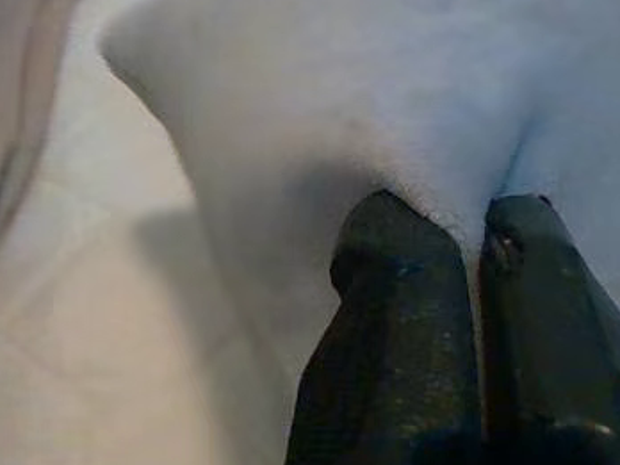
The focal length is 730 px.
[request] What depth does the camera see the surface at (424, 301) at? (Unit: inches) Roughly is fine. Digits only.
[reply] 3
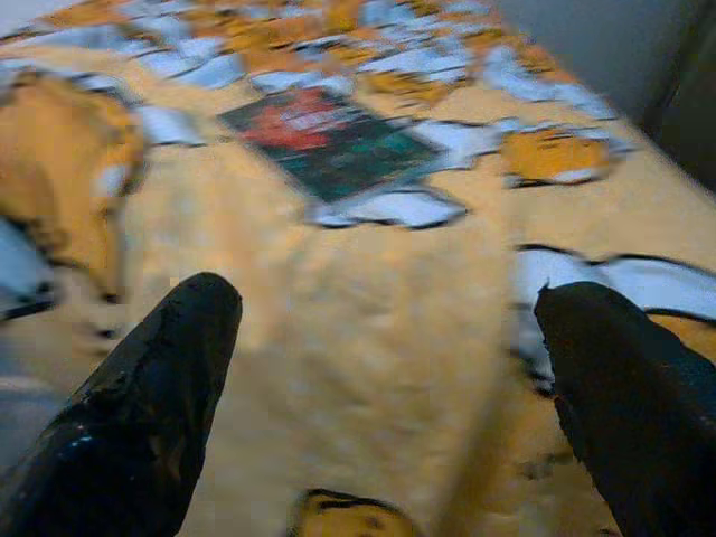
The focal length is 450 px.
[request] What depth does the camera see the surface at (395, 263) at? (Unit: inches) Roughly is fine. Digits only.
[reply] 12
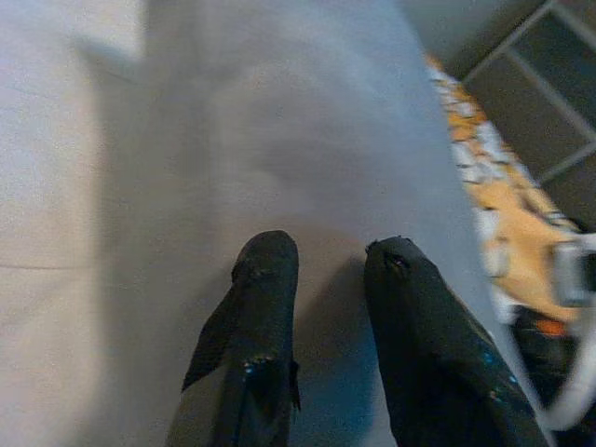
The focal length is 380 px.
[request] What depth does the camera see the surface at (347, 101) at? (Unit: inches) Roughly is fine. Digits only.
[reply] 6
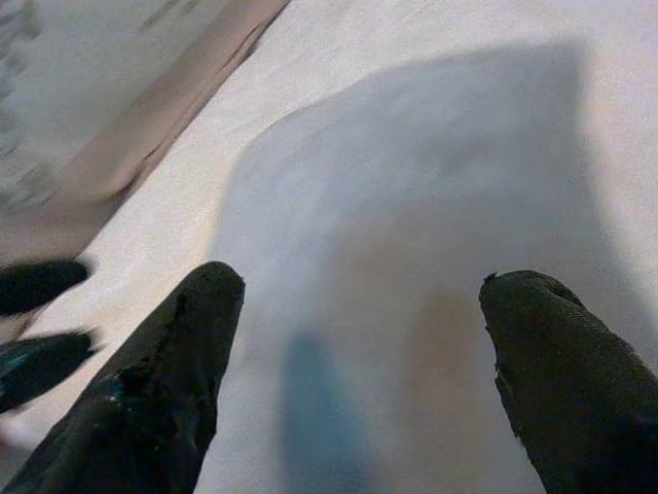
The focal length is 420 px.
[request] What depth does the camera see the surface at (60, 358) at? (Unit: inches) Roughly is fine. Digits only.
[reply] 7
